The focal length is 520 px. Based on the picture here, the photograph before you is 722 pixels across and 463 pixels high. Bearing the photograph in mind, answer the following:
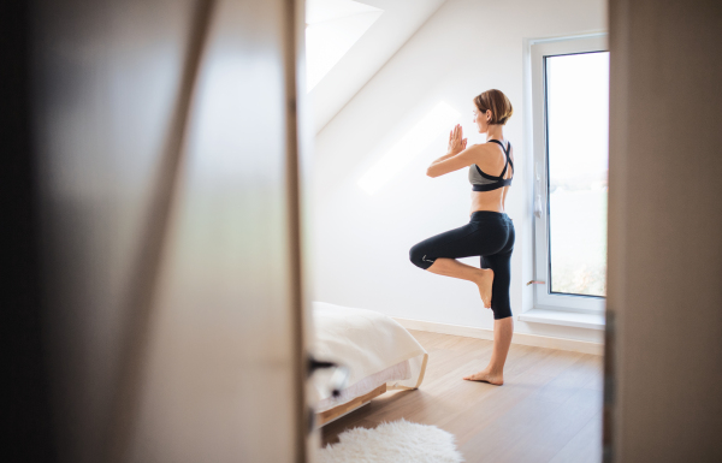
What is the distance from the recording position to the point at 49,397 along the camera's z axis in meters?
0.73

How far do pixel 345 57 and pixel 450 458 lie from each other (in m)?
2.73

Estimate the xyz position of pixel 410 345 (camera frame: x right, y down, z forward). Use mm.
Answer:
(240, 550, 2486)

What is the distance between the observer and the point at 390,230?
4.07m

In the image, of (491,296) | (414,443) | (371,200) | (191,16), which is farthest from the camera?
(371,200)

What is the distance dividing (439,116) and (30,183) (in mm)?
3354

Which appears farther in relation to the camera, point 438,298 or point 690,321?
point 438,298

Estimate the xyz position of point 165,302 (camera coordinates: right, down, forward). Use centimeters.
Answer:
(-31, 11, 83)

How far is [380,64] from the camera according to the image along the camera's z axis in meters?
4.01

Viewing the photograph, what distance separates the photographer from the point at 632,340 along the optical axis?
67cm

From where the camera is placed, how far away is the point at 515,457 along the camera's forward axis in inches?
75.3

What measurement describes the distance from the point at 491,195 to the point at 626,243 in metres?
2.10

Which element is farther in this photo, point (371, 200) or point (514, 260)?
point (371, 200)

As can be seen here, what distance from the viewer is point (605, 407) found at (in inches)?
27.4

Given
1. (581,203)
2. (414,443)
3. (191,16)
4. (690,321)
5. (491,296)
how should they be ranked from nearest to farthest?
1. (690,321)
2. (191,16)
3. (414,443)
4. (491,296)
5. (581,203)

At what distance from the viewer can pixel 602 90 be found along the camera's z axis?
331cm

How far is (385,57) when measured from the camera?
395 cm

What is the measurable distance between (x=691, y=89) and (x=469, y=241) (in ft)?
6.96

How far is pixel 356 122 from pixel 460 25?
1081 millimetres

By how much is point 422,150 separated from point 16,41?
3.34 m

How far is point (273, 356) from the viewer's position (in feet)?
3.01

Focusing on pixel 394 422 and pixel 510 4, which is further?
pixel 510 4

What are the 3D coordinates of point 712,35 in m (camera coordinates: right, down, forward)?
(0.42, -0.24, 0.62)
